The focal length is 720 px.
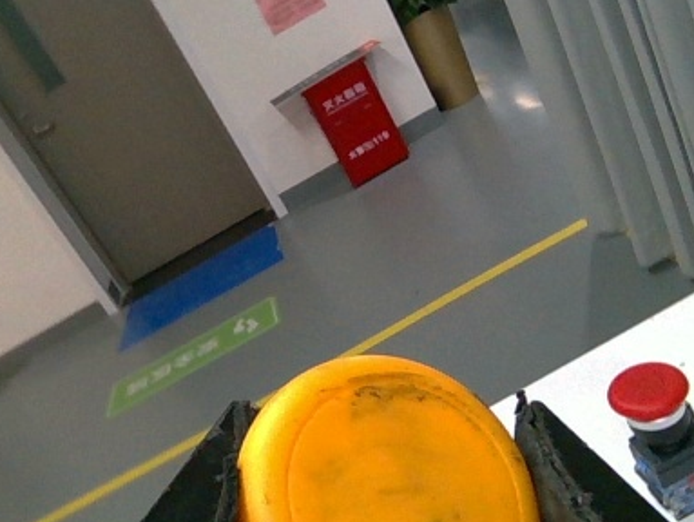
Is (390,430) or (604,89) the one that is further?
(604,89)

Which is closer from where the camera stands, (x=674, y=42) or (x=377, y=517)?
(x=377, y=517)

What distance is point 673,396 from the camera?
35.4cm

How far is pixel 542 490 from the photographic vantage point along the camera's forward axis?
90mm

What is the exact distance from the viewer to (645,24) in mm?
1266

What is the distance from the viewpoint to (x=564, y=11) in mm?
1484

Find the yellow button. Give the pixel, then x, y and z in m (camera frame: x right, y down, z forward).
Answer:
[388, 515], at (0.004, 0.028, 0.079)

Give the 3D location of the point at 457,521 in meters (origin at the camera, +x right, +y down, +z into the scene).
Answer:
(0.012, 0.029, 0.080)

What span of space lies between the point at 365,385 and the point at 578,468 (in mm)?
27

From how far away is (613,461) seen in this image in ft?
1.427

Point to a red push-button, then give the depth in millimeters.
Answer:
(669, 437), 362 millimeters

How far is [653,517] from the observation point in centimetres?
7.7

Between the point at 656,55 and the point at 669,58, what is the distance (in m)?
0.056

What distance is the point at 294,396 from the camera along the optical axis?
0.284ft

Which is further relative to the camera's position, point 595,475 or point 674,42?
point 674,42

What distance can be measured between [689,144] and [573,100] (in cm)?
44.5

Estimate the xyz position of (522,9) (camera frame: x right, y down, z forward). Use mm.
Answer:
(398, -571, 1661)

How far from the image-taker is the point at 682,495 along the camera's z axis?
1.234 ft

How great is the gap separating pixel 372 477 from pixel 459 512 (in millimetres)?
10
